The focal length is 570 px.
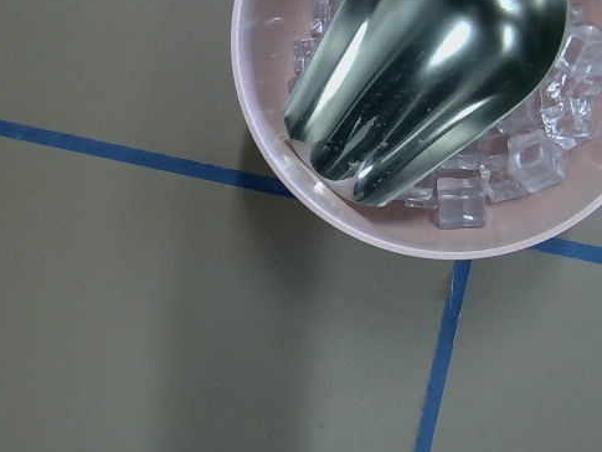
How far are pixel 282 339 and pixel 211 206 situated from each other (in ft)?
0.306

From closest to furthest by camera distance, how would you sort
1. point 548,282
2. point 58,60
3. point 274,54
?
point 274,54, point 548,282, point 58,60

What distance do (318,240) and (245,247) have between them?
1.80 inches

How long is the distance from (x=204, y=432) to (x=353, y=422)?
93 millimetres

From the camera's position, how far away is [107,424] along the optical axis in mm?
369

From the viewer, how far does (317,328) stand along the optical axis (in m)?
0.356

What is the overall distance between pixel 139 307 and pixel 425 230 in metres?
0.185

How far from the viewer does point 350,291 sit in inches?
13.91

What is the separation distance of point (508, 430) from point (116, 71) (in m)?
0.328

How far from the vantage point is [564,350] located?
1.124 ft

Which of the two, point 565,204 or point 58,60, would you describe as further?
point 58,60

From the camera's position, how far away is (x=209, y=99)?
1.174 feet

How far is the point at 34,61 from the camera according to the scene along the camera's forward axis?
367 mm

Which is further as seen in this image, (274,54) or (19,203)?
(19,203)

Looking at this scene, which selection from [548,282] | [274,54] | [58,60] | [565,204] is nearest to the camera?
[565,204]

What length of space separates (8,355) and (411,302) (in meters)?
0.256

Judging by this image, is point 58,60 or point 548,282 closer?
point 548,282

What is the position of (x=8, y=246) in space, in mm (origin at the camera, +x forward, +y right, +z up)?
(372, -185, -13)

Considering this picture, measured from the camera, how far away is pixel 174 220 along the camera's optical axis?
14.25 inches

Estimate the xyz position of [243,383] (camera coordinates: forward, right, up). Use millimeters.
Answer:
(361, -35, -97)

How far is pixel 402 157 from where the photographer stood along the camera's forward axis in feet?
0.918

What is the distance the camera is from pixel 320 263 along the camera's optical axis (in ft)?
1.163

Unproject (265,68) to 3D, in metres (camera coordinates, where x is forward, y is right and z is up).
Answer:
(0.287, -0.018, 0.079)
